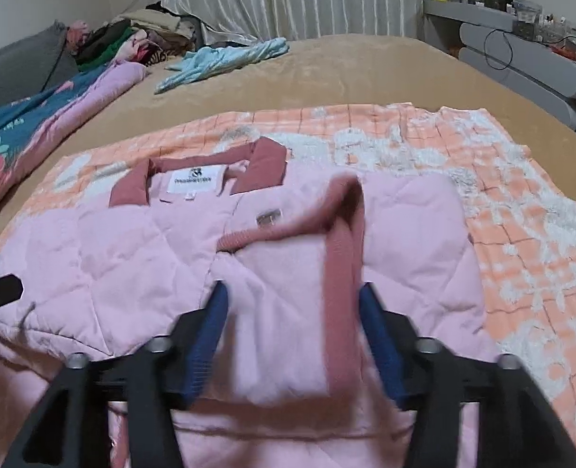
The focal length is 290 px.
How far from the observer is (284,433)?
0.14 m

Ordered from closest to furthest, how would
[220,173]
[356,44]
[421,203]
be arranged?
[421,203] → [220,173] → [356,44]

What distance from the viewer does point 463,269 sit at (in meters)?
0.17

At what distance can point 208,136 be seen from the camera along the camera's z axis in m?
0.47

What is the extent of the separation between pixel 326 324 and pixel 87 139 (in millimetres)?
848

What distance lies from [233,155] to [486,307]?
0.34 meters

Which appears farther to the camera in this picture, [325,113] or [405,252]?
[325,113]

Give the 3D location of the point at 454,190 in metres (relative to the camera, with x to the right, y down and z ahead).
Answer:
(0.143, -0.036, 0.219)

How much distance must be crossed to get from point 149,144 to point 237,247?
0.46m

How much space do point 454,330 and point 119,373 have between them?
16.9 centimetres

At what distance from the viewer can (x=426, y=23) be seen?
186.0cm

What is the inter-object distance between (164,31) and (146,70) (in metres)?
0.77

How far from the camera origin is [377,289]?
0.17 m

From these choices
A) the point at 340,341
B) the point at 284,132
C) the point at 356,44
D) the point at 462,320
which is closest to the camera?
the point at 340,341

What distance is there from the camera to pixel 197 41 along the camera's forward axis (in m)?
1.95

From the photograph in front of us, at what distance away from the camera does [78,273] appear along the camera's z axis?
18.7cm

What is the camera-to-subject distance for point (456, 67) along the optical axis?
0.69 metres

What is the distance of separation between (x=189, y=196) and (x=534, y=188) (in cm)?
43.8

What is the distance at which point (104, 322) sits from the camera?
15.2 cm

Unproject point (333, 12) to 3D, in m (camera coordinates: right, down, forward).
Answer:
(0.375, -1.852, 1.902)

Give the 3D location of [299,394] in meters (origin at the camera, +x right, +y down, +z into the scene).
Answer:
(0.005, 0.070, 0.113)

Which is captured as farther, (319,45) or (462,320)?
(319,45)

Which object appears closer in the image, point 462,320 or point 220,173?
point 462,320
